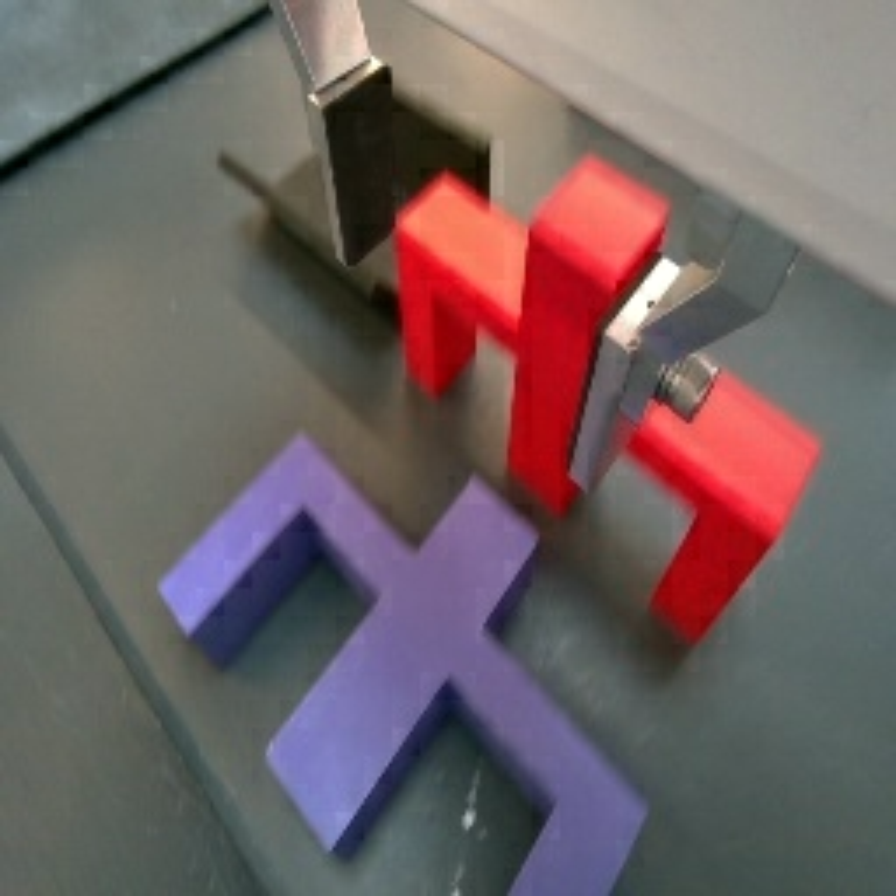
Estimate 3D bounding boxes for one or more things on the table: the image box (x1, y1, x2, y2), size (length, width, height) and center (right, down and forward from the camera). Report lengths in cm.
- red plastic block: [630, 374, 819, 644]; [4.4, 3.5, 6.8]; [8.7, 1.7, 19.7] cm
- red plastic block: [396, 158, 668, 514]; [9.2, 3.5, 10.1]; [2.4, -3.9, 21.6] cm

